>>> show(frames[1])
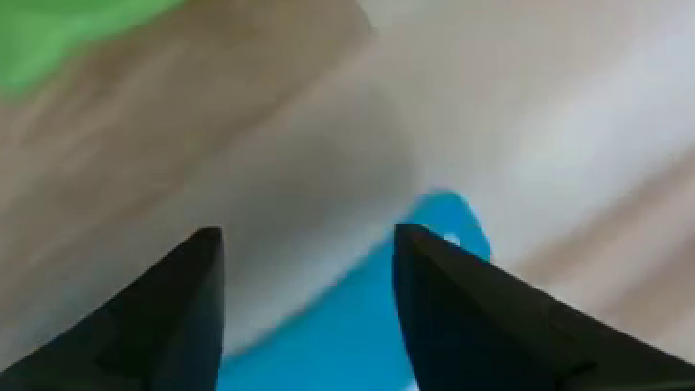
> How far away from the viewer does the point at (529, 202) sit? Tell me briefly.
Roughly 16.6 cm from the viewpoint.
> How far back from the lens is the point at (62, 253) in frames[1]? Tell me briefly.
Around 12.9 cm.
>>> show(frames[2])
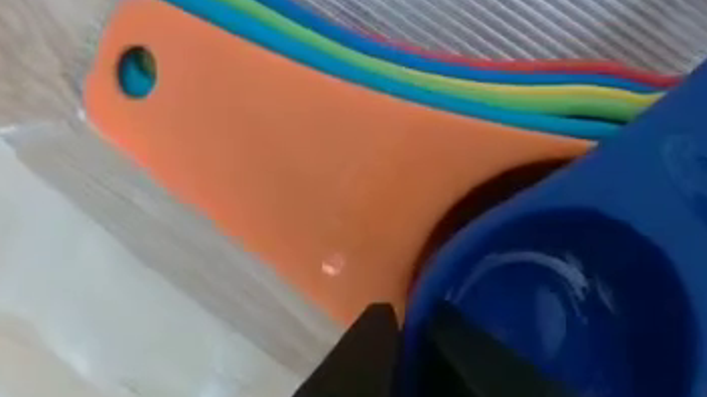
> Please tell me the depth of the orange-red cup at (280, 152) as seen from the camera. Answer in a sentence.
It's roughly 12.5 cm from the lens.
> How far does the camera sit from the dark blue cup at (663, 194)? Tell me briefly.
About 11.2 cm from the camera.
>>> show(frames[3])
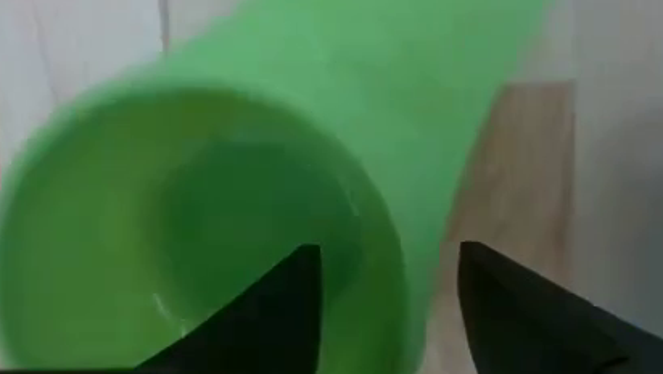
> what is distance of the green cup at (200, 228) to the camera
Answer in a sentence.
The green cup at (200, 228) sits about 11.7 cm away.
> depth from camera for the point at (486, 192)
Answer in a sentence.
That's 11.7 cm.
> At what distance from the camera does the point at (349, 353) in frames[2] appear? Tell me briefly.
About 8.3 cm.
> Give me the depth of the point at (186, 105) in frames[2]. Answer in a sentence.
It's about 12.7 cm away.
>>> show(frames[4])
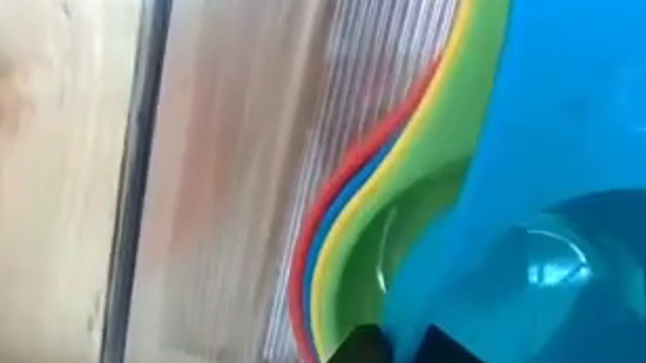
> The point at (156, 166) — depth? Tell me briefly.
Roughly 20.5 cm.
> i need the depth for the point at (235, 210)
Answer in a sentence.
The point at (235, 210) sits about 20.7 cm away.
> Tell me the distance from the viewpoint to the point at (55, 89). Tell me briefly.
About 20.0 cm.
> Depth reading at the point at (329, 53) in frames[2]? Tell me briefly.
Close to 12.3 cm.
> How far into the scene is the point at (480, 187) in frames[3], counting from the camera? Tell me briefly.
Approximately 11.7 cm.
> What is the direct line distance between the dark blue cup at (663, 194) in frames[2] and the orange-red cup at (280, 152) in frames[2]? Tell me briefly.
Somewhere around 6.8 cm.
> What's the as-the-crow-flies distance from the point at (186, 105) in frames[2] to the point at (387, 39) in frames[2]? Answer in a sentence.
They're about 7.4 cm apart.
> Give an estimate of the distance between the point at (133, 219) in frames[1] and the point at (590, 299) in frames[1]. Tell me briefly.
Looks like 13.0 cm.
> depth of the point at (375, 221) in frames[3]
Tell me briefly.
Estimated at 11.4 cm.
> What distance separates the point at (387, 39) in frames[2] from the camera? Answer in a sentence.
Its depth is about 18.2 cm.
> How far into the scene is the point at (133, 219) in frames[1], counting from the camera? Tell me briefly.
Maybe 13.1 cm.
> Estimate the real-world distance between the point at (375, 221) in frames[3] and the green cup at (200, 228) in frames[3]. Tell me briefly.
Around 3.9 cm, point to point.
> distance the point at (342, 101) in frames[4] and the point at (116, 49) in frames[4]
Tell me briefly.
~6.6 cm
